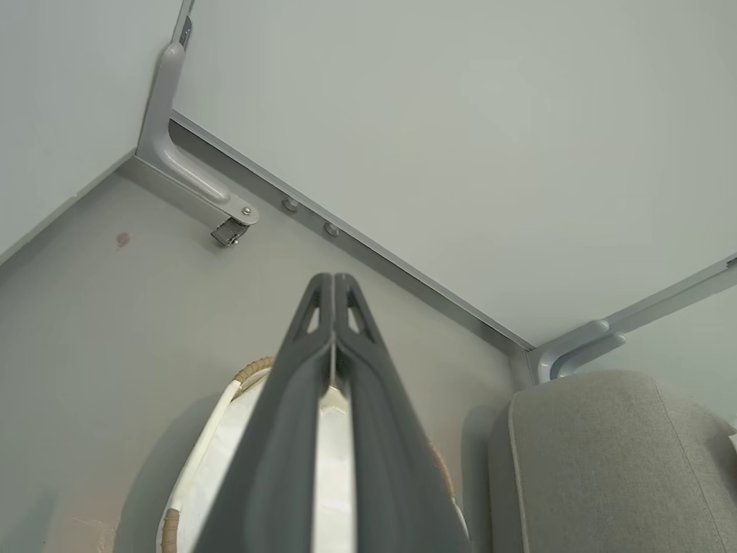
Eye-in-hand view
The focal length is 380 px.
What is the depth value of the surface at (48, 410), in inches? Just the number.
14.2

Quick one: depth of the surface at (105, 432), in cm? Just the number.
38.6

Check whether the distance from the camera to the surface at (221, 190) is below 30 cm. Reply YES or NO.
NO

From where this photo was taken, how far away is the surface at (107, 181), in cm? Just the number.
54.1

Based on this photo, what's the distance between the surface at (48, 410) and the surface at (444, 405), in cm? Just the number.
62.9

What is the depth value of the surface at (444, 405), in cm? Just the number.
74.5

